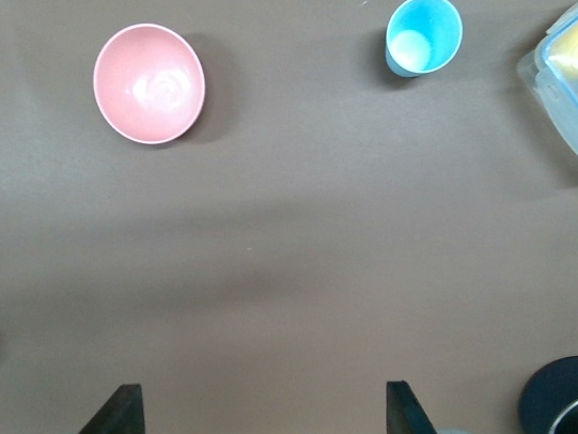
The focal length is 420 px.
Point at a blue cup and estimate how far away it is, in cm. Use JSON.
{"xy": [425, 27], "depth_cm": 48.4}
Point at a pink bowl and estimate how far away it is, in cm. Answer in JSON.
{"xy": [150, 86], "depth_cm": 52.5}
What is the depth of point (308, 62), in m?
0.51
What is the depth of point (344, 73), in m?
0.51
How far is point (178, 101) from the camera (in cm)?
52.6
